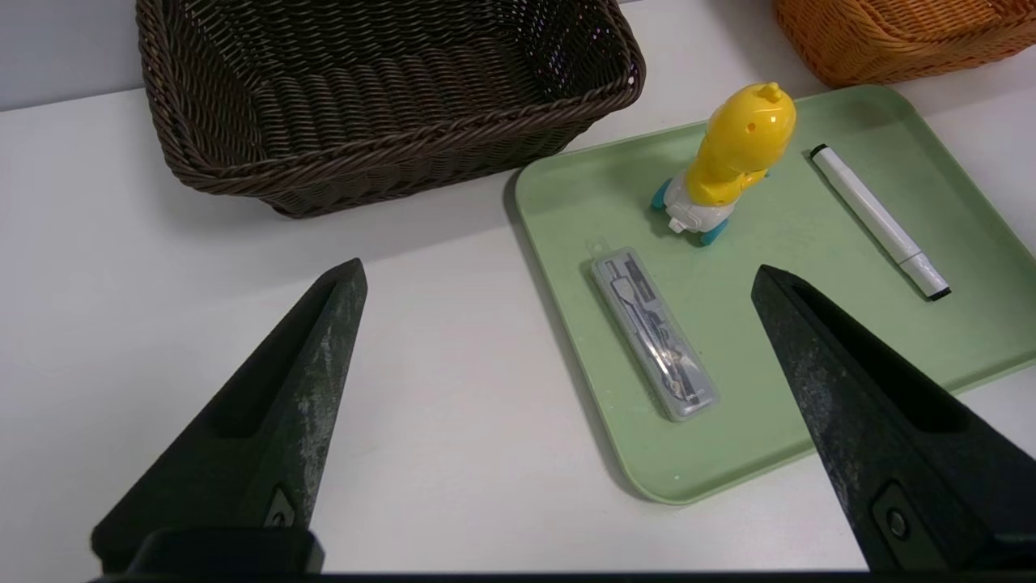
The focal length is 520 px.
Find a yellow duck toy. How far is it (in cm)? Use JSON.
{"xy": [749, 128], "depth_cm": 31.3}
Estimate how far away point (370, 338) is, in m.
0.36
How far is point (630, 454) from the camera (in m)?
0.34
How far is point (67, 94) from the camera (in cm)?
41.3
